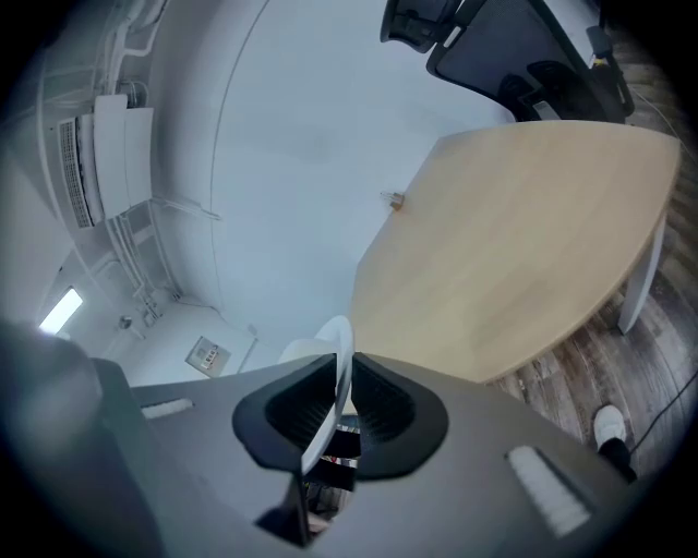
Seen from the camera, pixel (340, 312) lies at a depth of 1.58 meters.
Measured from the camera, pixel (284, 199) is 1.02 meters away.
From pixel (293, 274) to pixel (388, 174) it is 1.05 meters.
